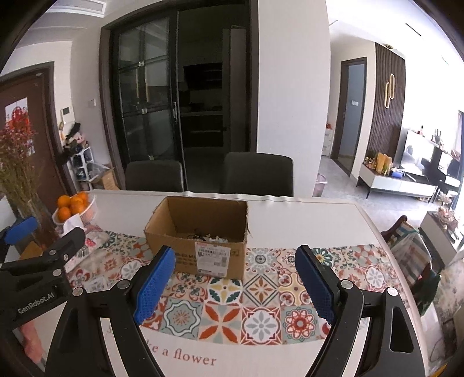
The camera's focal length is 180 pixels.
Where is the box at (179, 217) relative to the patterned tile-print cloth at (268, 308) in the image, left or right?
left
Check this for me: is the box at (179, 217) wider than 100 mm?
yes
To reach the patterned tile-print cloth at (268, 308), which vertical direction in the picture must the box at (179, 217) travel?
down
